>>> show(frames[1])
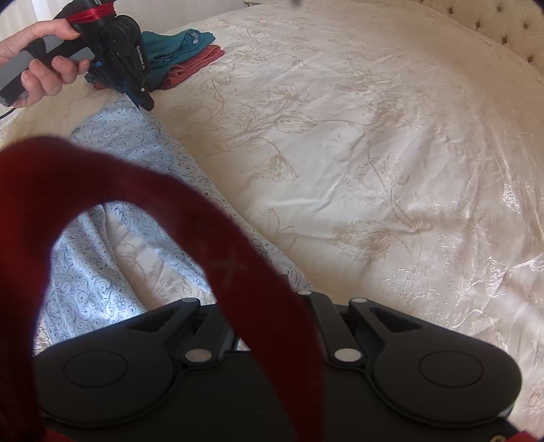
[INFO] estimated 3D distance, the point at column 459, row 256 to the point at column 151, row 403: 12 inches.
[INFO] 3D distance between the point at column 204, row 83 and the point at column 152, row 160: 8 inches.
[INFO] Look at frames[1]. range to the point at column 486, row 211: 10 inches.
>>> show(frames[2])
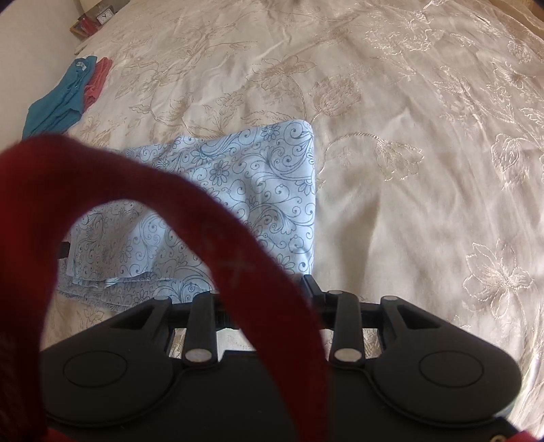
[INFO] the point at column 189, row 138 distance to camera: 9 inches.
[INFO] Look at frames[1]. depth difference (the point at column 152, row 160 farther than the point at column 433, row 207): 2 inches.
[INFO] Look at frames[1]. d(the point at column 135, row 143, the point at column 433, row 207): 16 inches.
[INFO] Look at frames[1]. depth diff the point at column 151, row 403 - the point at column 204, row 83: -15 inches.
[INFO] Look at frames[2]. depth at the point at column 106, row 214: 9 inches.
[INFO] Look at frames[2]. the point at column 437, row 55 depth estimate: 9 inches.
